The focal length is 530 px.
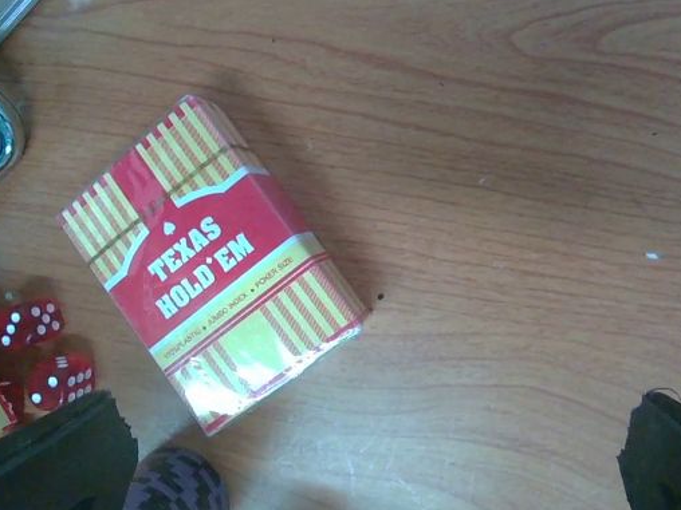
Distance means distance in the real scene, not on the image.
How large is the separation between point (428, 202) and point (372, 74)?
0.153 feet

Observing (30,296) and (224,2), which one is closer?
(224,2)

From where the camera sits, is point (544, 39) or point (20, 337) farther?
point (20, 337)

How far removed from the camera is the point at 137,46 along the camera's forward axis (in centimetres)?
19.0

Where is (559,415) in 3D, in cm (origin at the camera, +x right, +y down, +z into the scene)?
(7.1, 5.2, 16.9)

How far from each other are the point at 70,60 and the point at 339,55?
10.3 cm

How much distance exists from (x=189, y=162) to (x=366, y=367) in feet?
0.29

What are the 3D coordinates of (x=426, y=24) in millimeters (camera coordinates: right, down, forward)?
(28, -75, 165)

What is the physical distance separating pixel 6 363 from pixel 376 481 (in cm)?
15.2

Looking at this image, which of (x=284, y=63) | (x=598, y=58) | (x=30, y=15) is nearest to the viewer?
(x=598, y=58)

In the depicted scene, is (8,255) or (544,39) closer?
(544,39)

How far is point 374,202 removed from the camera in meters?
0.17

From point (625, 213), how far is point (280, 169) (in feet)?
0.37

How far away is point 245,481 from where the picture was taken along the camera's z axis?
19.7 centimetres

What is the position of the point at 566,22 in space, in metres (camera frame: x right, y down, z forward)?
(0.070, -0.072, 0.155)

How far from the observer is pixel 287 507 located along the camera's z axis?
195 millimetres

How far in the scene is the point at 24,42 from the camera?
20.1cm

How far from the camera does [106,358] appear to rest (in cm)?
20.6

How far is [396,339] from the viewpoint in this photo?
0.18 metres

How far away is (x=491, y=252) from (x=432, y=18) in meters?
0.08

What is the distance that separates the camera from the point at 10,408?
20.0cm

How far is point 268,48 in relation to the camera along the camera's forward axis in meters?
0.18

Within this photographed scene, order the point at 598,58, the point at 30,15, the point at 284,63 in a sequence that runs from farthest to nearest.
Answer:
the point at 30,15 → the point at 284,63 → the point at 598,58
